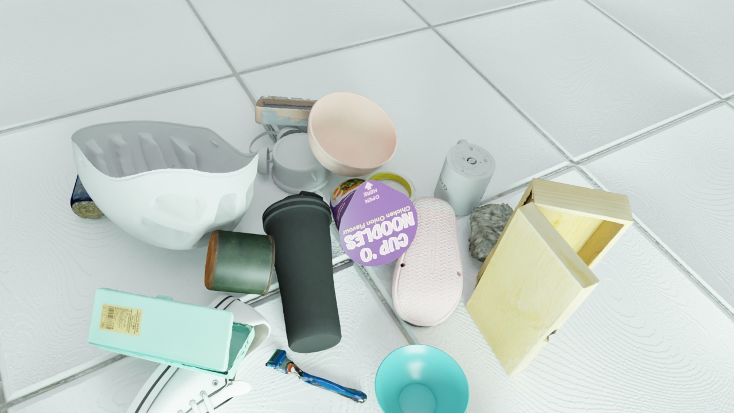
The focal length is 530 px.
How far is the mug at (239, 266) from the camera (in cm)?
73.1
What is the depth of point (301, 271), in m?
0.71
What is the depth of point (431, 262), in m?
0.79
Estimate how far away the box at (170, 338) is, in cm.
60.4
